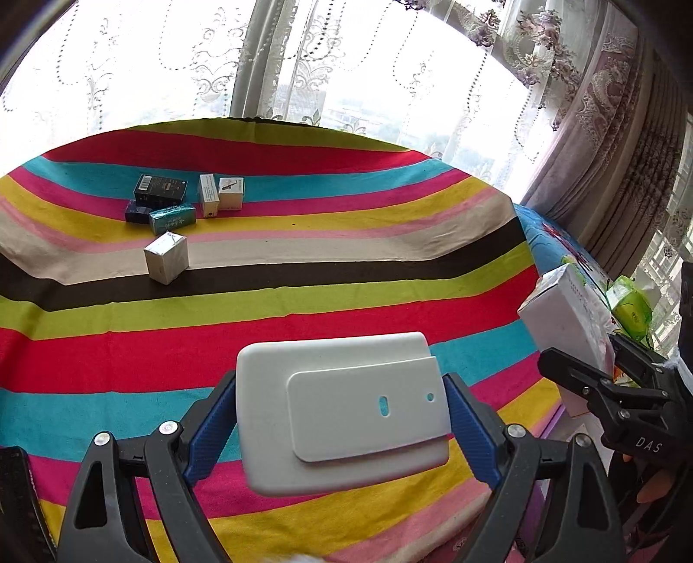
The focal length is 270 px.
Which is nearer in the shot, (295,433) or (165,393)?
(295,433)

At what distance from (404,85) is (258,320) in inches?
22.21

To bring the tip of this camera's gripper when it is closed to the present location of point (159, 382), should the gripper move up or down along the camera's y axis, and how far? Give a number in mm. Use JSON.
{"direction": "down", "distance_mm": 36}

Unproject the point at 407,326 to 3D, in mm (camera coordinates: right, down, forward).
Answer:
(77, 32, 305)

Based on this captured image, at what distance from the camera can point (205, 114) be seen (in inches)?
14.96

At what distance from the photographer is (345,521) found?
5.62 inches

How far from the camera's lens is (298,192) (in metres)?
0.454

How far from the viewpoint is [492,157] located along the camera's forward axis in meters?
0.641

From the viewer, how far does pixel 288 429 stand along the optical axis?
0.082 meters

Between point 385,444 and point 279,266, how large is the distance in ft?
0.898

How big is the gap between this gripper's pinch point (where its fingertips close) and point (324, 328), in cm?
14.2

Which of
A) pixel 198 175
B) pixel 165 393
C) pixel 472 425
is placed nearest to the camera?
pixel 472 425

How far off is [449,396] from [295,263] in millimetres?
273

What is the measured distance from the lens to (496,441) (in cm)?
6.3

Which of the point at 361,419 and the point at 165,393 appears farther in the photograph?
the point at 165,393

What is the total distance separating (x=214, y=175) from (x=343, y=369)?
446 mm

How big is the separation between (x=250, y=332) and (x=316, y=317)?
7.1cm

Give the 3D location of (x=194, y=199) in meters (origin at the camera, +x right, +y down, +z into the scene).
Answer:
(-0.245, -0.165, 0.373)

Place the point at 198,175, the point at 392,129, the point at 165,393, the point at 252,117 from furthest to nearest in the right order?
the point at 392,129 > the point at 252,117 > the point at 198,175 > the point at 165,393

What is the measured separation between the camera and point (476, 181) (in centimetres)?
43.3

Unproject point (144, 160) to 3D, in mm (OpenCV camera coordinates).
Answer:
(-334, -235, 314)

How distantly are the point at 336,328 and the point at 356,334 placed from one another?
22 millimetres

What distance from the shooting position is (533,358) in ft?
1.057

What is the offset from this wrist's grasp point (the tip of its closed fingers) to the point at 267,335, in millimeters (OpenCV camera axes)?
(-71, 1, 116)

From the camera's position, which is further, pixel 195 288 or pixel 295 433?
pixel 195 288

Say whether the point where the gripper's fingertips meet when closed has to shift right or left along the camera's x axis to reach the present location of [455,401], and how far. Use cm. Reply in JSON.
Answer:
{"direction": "right", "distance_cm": 4.5}

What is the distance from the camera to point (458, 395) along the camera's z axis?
0.299ft
